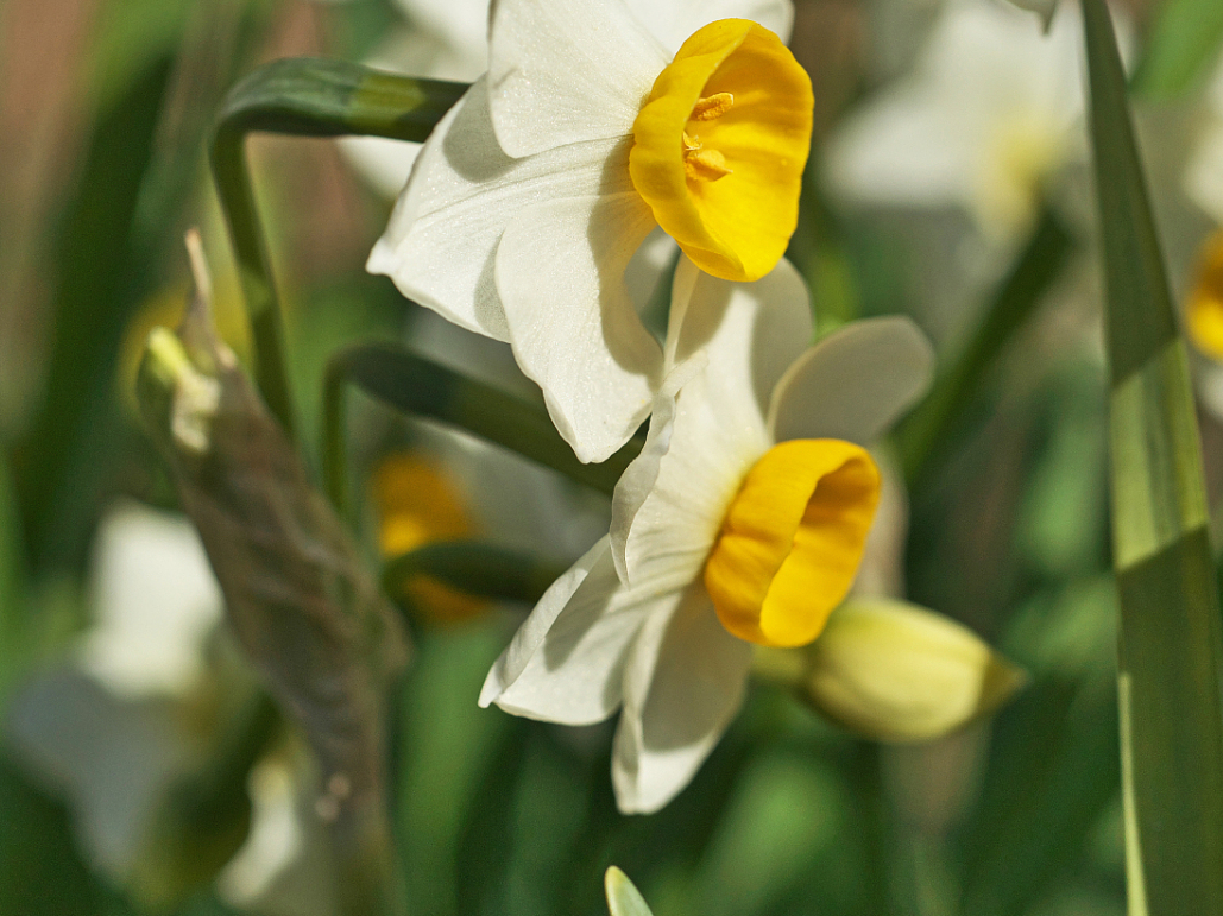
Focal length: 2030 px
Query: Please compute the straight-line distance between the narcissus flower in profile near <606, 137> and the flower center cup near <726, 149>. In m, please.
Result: 0.007
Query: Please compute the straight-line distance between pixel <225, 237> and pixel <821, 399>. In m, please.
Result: 0.041
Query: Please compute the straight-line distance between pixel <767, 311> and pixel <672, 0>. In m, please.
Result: 0.020
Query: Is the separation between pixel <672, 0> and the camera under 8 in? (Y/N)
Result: Y
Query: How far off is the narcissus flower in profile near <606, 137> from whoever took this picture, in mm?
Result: 117
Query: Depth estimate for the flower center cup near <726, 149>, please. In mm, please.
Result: 119
